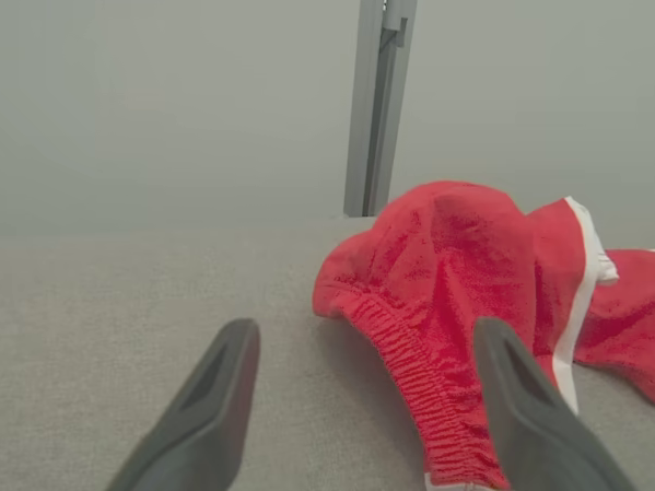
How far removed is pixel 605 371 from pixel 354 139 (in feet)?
1.730

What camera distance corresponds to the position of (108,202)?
2.345 ft

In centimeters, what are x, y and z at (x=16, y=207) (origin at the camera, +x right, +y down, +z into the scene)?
(-37.9, -4.6, 69.3)

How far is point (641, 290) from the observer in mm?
290

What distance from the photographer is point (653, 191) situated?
3.005 feet

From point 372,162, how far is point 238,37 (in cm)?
24.5

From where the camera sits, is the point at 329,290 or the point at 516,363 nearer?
the point at 516,363

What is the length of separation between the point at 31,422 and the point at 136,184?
1.686ft

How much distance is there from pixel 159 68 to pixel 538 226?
1.703ft

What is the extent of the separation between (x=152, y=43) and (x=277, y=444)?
0.543 metres

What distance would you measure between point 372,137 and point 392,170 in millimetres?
59

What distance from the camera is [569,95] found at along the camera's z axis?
78.9 cm

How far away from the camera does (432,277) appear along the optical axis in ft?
0.759

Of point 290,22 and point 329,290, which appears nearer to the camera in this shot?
point 329,290

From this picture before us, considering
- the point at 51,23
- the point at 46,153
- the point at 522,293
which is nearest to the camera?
the point at 522,293

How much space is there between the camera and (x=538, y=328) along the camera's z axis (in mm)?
272

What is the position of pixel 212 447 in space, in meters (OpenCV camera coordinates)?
(-0.016, 0.028, 0.076)

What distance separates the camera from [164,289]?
0.334 meters

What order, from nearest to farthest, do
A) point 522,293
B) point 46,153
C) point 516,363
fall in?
point 516,363 → point 522,293 → point 46,153

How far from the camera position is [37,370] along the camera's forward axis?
0.263m

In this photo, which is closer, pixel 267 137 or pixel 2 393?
pixel 2 393

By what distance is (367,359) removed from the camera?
277 mm

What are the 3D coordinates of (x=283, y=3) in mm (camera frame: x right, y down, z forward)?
(-50, -281, 645)
